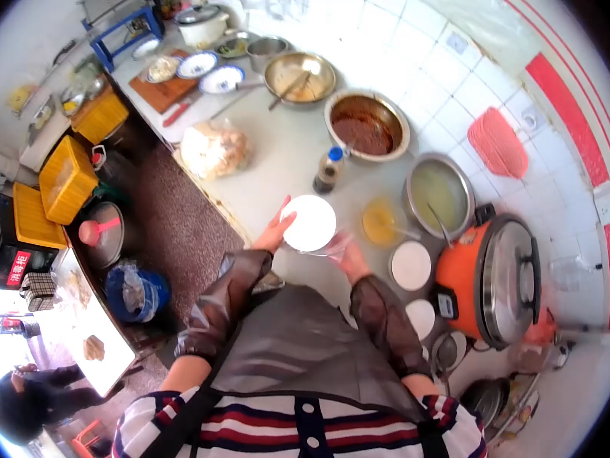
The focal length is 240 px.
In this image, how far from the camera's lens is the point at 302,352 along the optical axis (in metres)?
0.270

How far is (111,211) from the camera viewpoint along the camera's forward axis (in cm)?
100.6

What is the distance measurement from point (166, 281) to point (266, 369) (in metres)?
1.358

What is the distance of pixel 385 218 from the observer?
677 millimetres

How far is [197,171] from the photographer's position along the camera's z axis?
0.611m

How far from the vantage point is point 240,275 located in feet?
1.296

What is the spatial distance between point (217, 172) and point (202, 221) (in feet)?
2.890

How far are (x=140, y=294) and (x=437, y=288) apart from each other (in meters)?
1.396

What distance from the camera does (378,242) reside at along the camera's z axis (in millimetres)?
633

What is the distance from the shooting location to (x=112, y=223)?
982mm

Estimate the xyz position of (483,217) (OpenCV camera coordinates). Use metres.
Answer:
(0.510, -0.036, 0.527)

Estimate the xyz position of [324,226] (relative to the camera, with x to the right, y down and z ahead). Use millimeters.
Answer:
(39, -5, 477)

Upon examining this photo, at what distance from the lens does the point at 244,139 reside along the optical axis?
62.1cm

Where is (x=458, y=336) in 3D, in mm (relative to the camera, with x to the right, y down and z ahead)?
(537, 362, 617)

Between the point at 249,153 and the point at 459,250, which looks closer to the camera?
the point at 459,250

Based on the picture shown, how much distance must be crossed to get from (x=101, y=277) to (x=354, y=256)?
132.4 centimetres

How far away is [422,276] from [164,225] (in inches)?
58.03

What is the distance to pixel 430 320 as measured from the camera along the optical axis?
60.6 centimetres

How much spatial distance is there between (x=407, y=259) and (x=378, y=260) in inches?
3.54

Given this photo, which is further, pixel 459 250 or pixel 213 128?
pixel 213 128
